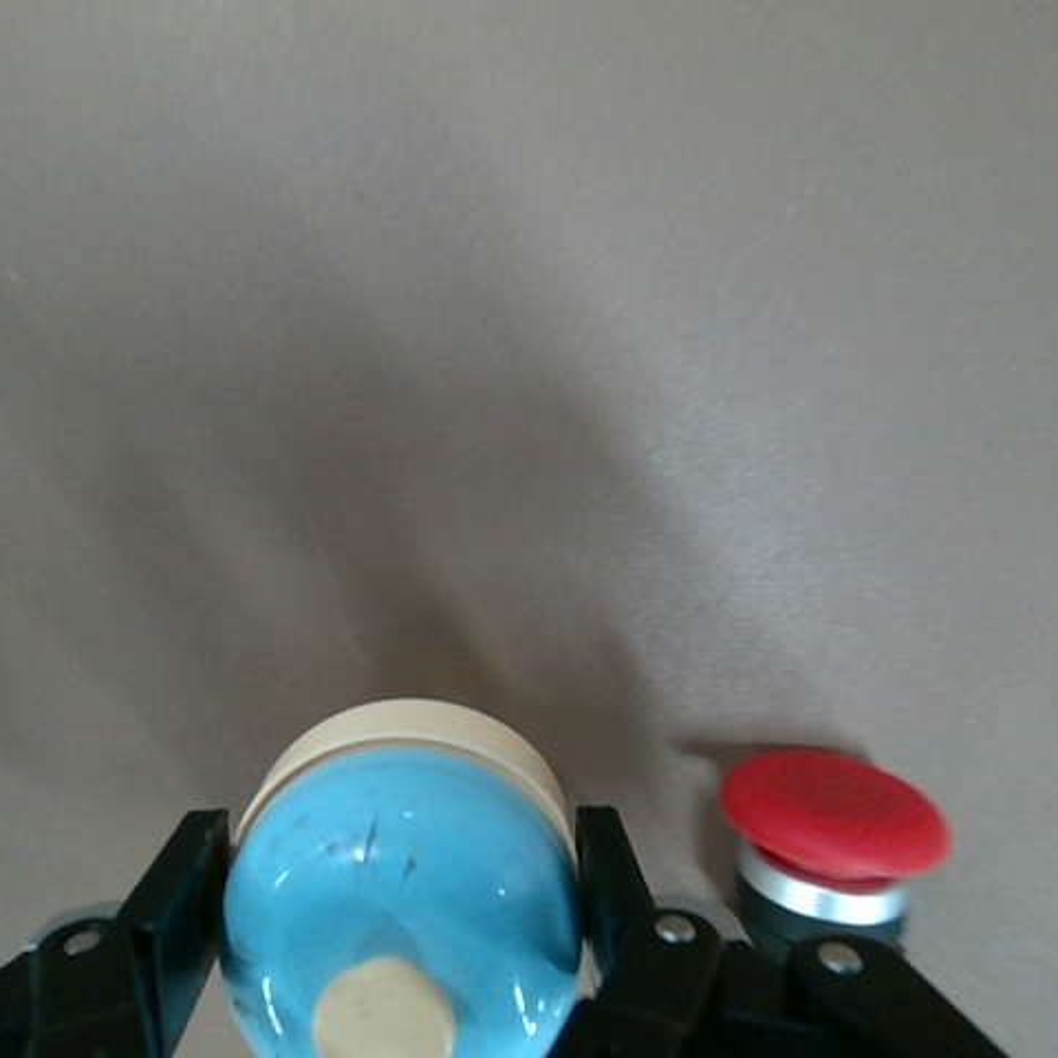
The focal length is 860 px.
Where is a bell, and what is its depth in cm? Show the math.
Location: (404, 818)
Edge pixels: (228, 878), (578, 878)
Apparent span = 578 − 228 = 350 px
Physical span ≈ 5.5 cm
Depth = focal length × physical span ÷ apparent span = 860 × 5.5 ÷ 350 = 13.5 cm
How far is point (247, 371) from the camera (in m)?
0.168
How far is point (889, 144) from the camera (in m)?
0.155
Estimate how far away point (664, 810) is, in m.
0.172
